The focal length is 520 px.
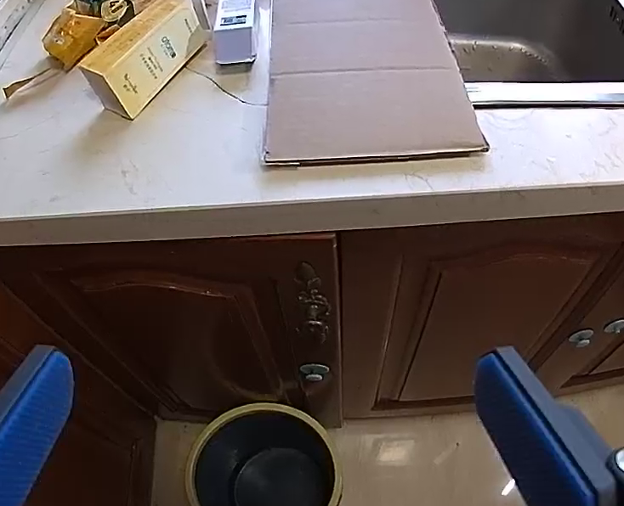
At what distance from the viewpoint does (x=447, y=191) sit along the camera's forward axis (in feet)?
1.180

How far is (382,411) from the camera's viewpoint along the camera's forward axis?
929 mm

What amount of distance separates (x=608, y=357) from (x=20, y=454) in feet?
2.988

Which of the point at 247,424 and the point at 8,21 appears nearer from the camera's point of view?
the point at 8,21

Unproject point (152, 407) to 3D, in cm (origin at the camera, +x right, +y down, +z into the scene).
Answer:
(-29.1, 29.3, 91.2)

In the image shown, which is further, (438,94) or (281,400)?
(281,400)

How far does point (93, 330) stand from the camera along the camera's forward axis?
598 millimetres

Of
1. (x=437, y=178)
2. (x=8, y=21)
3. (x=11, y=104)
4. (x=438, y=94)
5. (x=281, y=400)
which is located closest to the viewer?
(x=437, y=178)

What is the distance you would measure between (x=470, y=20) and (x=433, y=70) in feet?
1.295

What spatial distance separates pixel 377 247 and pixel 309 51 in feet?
0.605

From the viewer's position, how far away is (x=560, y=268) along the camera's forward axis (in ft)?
1.637

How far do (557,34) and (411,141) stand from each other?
19.15 inches

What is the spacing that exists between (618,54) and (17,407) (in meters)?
0.697

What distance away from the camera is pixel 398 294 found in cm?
52.7

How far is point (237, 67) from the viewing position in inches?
17.65

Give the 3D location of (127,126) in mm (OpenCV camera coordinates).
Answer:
(-157, -107, 417)

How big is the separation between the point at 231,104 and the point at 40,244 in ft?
0.670

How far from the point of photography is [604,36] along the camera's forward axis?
0.572 metres

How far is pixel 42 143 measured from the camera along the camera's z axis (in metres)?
0.417

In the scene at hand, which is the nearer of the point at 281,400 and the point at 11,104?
the point at 11,104

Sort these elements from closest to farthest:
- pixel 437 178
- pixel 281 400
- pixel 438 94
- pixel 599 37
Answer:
1. pixel 437 178
2. pixel 438 94
3. pixel 599 37
4. pixel 281 400

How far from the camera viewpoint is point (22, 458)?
0.273 feet

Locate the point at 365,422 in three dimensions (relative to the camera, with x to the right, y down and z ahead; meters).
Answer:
(0.109, 0.342, 1.009)
